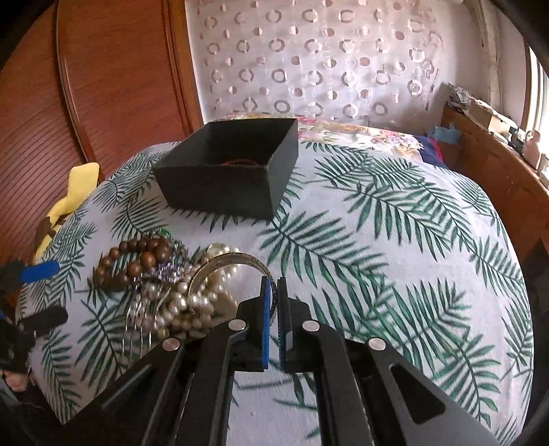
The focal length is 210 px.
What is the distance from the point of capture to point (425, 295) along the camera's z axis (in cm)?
12.6

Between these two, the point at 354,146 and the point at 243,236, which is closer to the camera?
the point at 243,236

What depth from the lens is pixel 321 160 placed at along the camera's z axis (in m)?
0.266

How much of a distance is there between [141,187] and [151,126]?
0.925 metres

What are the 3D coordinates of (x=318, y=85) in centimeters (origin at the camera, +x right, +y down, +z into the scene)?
(40.5, -132.4, 155.0)

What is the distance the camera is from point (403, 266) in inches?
5.77

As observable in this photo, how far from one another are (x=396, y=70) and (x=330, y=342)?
2099 millimetres

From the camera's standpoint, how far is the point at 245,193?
0.583ft

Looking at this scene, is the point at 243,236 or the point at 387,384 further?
the point at 243,236

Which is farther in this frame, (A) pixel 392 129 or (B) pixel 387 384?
(A) pixel 392 129

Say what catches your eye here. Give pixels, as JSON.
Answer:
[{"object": "silver bangle", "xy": [226, 262]}]

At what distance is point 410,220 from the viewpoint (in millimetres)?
179

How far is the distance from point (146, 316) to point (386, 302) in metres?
0.175

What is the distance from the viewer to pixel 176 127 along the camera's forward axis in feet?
3.564

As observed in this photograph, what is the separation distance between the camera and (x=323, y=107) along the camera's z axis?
1693 mm

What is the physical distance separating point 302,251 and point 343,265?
35 millimetres

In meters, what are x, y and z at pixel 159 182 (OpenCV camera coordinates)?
(-0.120, -0.051, 0.196)

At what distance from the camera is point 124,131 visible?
0.739 meters
